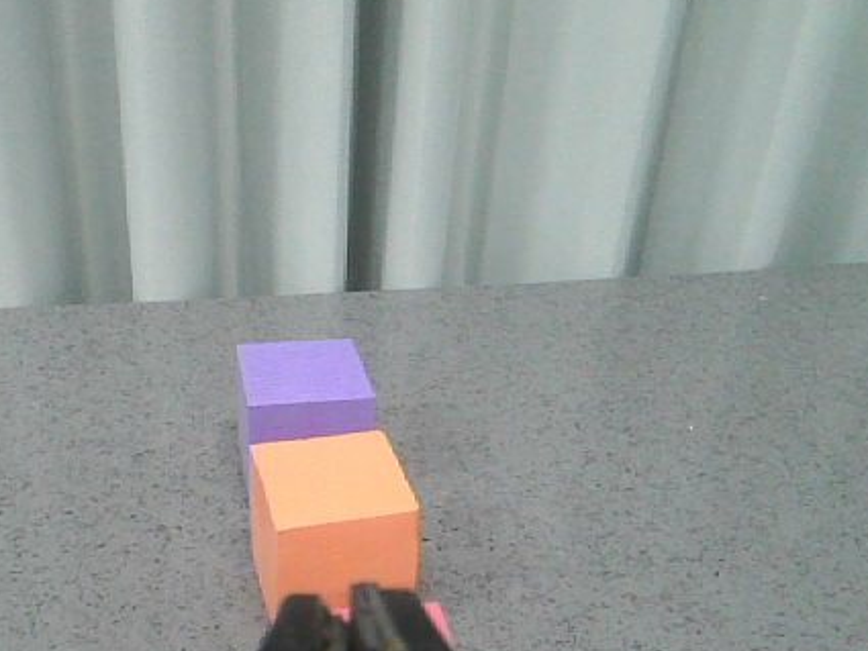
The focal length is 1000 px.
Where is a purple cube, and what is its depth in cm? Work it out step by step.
Position in the image: (305, 388)
Edge pixels: (241, 402), (374, 392)
Size in the image = sqrt((374 - 241)**2 + (402 - 392)**2) = 133 px
Real size ~ 6.3 cm
Distance from the camera = focal length * real size / size in the image = 1000 * 6.3 / 133 = 47.4 cm
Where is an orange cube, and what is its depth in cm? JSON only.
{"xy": [335, 511], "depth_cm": 39.2}
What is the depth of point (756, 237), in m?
0.757
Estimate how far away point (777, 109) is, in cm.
70.3
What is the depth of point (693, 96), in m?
0.718
